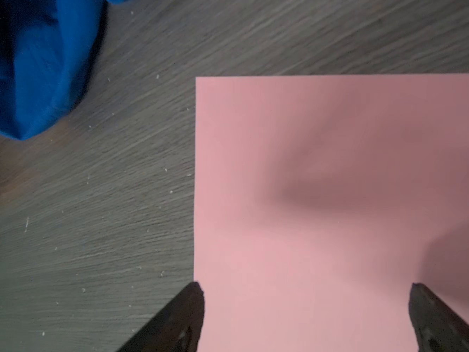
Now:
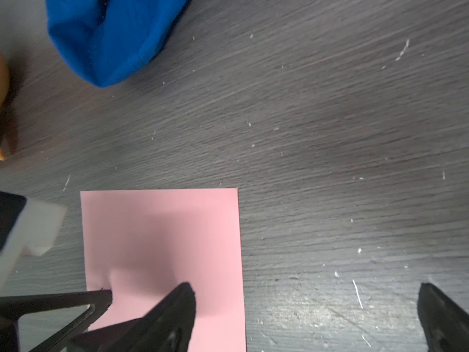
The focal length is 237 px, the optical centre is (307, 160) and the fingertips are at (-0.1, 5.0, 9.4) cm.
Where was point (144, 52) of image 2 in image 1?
[56, 102]
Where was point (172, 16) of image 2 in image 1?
[79, 61]
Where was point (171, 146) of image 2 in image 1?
[103, 191]
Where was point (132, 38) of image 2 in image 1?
[45, 87]
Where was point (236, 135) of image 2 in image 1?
[156, 181]
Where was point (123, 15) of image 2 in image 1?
[31, 65]
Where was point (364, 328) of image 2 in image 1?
out of view
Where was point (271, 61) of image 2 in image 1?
[178, 103]
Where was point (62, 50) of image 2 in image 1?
out of view
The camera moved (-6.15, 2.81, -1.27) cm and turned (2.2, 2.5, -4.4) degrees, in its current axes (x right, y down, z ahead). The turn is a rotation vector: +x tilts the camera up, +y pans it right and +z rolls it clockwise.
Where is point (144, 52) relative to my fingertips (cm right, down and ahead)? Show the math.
Match in image 1: (56, 102)
Lens distortion: small
With the camera's turn undone = (56, 102) rotated by (-2.2, -2.5, 4.4) degrees = (41, 89)
Parallax in x = 41 - 144 = -103 px
Pixels from centre = 41 - 307 = -266 px
Depth = (focal length * move right - pixels from centre * move ahead) / parallax = (237 * (-6.15) - (-266) * (-1.27)) / (-103) = (-1457.55 - 337.82) / (-103) = -1795.37 / (-103) = 17.4 cm
Right of the camera ≈ -12.0 cm
Down from the camera ≈ -7.5 cm
From the fingertips = (right, down, depth) - fingertips = (-12.0, -7.5, 17.4) - (-0.1, 5.0, 9.4) = (-11.9, -12.5, 8.0) cm
Between the fingers? no
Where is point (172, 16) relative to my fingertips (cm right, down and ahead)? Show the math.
Match in image 1: (79, 61)
Lens distortion: small
With the camera's turn undone = (79, 61) rotated by (-2.2, -2.5, 4.4) degrees = (71, 50)
Parallax in x = 71 - 172 = -101 px
Pixels from centre = 71 - 307 = -236 px
Depth = (focal length * move right - pixels from centre * move ahead) / parallax = (237 * (-6.15) - (-236) * (-1.27)) / (-101) = (-1457.55 - 299.72) / (-101) = -1757.27 / (-101) = 17.4 cm
Right of the camera ≈ -9.9 cm
Down from the camera ≈ -9.9 cm
From the fingertips = (right, down, depth) - fingertips = (-9.9, -9.9, 17.4) - (-0.1, 5.0, 9.4) = (-9.8, -14.9, 8.0) cm
Between the fingers? no
